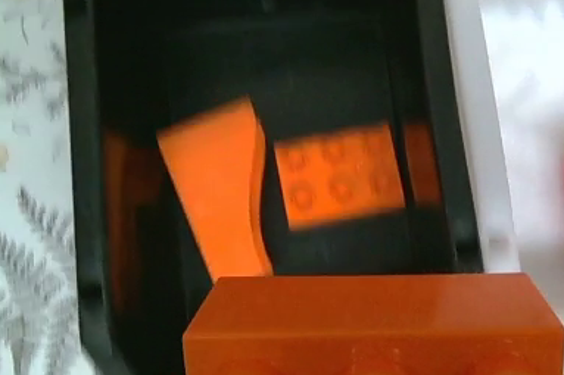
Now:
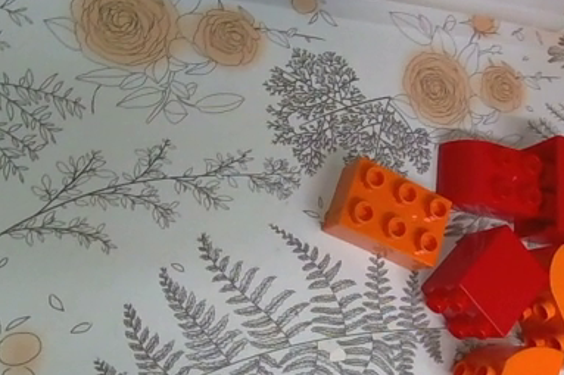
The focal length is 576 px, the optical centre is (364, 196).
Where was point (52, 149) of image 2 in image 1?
out of view
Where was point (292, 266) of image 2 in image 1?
out of view
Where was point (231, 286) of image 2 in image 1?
out of view
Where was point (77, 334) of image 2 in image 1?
out of view
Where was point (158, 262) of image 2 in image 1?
out of view
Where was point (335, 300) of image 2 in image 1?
out of view
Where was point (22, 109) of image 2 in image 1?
out of view
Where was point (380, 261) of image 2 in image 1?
out of view
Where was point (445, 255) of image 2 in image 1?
out of view
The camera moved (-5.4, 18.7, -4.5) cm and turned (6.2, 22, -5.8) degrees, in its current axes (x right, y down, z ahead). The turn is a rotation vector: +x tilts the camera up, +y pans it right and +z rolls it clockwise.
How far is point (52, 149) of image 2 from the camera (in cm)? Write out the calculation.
In image 1: out of view, so can't triangulate
Depth by eye ≈ 20.9 cm
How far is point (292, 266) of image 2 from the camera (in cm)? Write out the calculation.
In image 1: out of view, so can't triangulate
Depth by eye ≈ 23.9 cm
